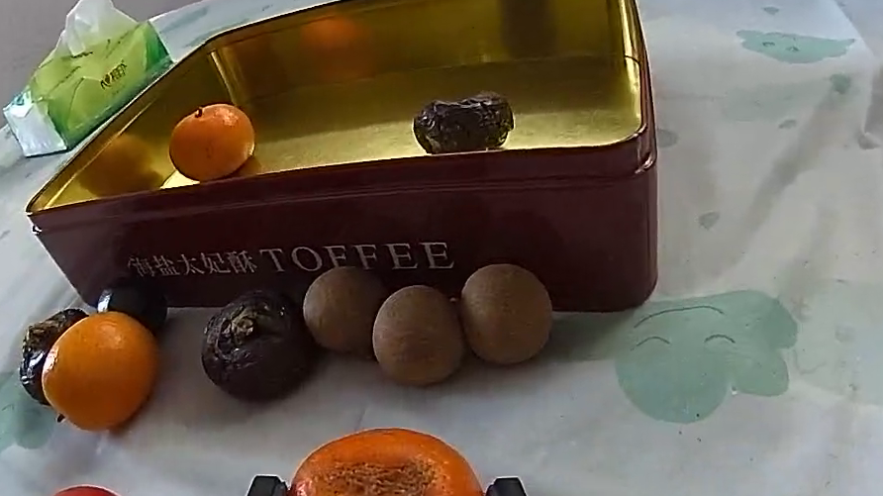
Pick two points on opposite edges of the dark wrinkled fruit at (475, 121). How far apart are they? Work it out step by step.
Real size: about 3.7 cm
Edge pixels: (413, 129), (513, 117)
Size in pixels = sqrt((513 - 413)^2 + (129 - 117)^2) = 101 px
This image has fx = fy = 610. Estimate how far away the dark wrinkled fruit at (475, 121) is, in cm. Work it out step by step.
Distance = focal length * real size / size in pixels = 610 * 3.7 / 101 = 22.3 cm
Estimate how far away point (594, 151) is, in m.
0.130
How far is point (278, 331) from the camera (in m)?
0.169
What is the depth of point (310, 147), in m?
0.283
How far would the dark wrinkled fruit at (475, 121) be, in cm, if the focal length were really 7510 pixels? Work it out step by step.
Distance = focal length * real size / size in pixels = 7510 * 3.7 / 101 = 275.1 cm
